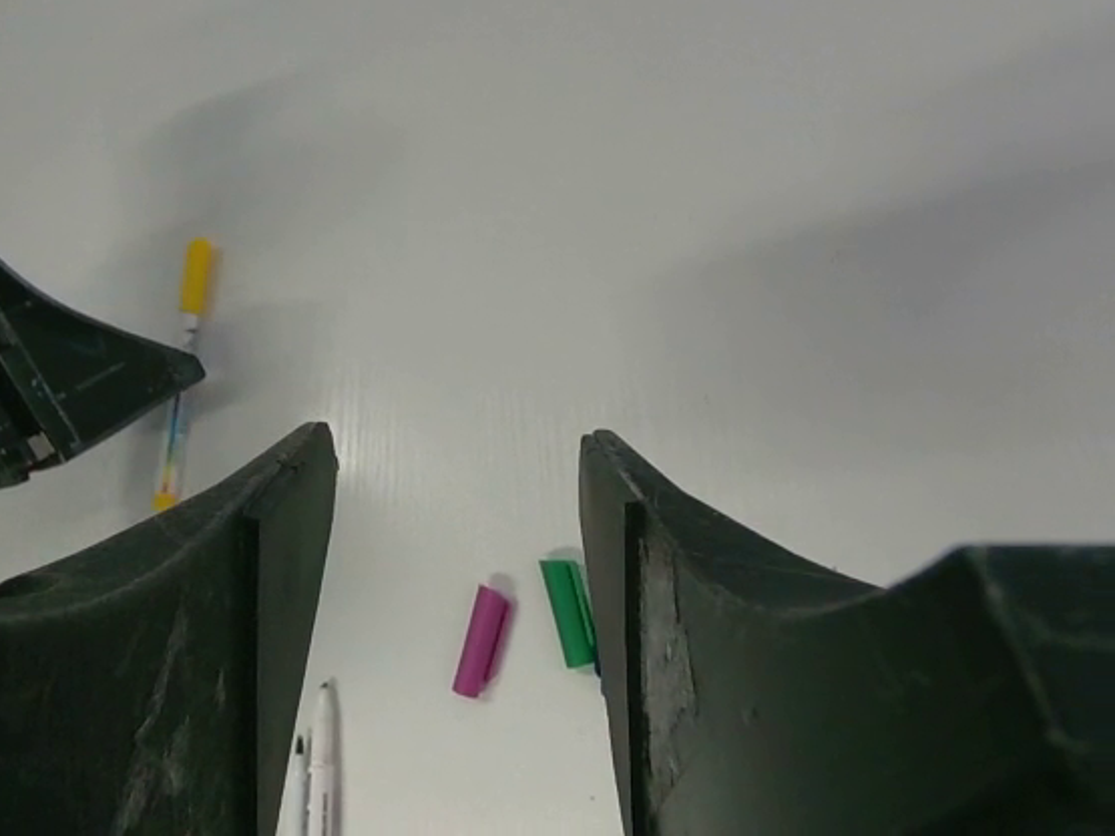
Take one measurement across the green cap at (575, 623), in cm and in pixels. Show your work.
True size ≈ 4.2 cm
Opposite edges: (557, 557), (587, 667)
Size in the image = sqrt((587 - 557)^2 + (667 - 557)^2) = 114 px
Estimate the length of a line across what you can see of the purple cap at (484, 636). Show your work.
True size ≈ 4.1 cm
Opposite edges: (468, 695), (497, 591)
Size in the image = sqrt((497 - 468)^2 + (695 - 591)^2) = 108 px
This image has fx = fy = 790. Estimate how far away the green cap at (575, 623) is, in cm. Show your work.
Depth = focal length * true size / size in the image = 790 * 4.2 / 114 = 29.1 cm
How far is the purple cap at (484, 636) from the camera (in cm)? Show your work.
Depth = focal length * true size / size in the image = 790 * 4.1 / 108 = 30.0 cm
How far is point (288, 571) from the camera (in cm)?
10.9
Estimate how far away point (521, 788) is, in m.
0.293
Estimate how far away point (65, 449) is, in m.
0.307
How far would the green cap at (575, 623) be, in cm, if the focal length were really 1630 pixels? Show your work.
Depth = focal length * true size / size in the image = 1630 * 4.2 / 114 = 60.1 cm
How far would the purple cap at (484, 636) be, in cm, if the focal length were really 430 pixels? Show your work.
Depth = focal length * true size / size in the image = 430 * 4.1 / 108 = 16.3 cm
